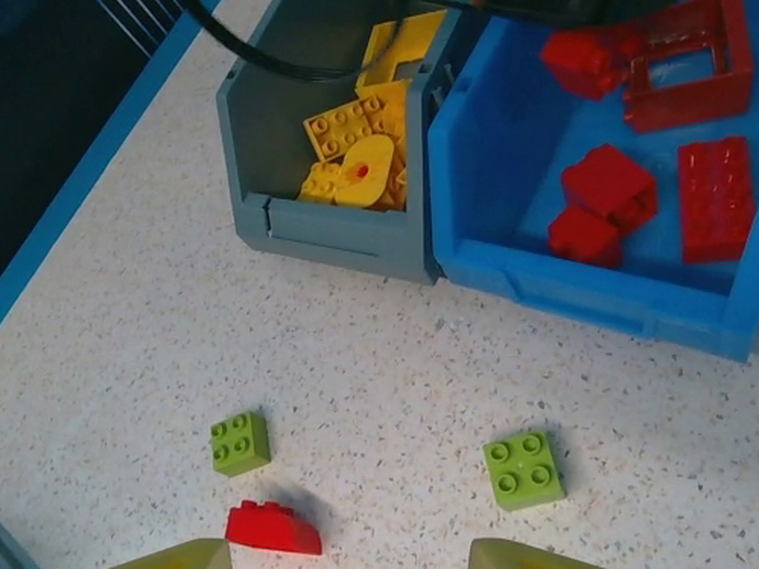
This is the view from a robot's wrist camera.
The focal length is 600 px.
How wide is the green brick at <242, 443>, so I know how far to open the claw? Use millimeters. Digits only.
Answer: 38
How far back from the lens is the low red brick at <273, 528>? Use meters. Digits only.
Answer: 0.327
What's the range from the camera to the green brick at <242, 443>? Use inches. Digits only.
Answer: 14.7
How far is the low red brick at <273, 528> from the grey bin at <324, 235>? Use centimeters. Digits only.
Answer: 17.8
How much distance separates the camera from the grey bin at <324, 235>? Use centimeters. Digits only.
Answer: 37.4
